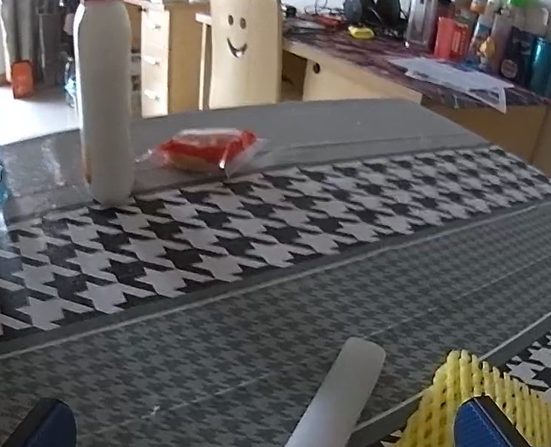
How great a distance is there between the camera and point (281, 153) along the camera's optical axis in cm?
42.6

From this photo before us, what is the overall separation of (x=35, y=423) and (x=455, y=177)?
43.3 centimetres

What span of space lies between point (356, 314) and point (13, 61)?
11.624 ft

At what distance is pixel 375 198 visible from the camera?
373 mm

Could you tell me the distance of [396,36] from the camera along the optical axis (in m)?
1.239

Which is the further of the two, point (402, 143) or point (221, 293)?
point (402, 143)

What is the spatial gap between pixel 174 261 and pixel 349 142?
0.874 feet

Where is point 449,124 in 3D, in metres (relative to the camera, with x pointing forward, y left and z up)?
(0.593, -0.238, 0.139)

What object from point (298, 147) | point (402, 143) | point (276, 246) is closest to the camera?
point (276, 246)

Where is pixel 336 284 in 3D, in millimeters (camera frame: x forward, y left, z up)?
(271, -37, -36)

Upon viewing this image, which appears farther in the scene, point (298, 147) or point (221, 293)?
point (298, 147)

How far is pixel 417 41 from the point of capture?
117.4 centimetres

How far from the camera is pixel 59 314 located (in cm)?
22.3

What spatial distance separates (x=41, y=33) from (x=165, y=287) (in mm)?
3161

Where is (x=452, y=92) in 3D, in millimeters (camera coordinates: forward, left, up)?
(773, -322, 243)

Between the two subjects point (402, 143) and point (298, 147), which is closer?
point (298, 147)

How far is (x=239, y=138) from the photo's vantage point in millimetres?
378

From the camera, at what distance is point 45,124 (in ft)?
7.789

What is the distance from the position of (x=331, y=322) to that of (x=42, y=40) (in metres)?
3.212

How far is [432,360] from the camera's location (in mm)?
226

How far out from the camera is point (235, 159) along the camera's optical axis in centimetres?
36.6

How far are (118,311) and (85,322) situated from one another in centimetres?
1.9

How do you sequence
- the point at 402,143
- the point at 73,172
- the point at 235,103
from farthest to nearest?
1. the point at 235,103
2. the point at 402,143
3. the point at 73,172
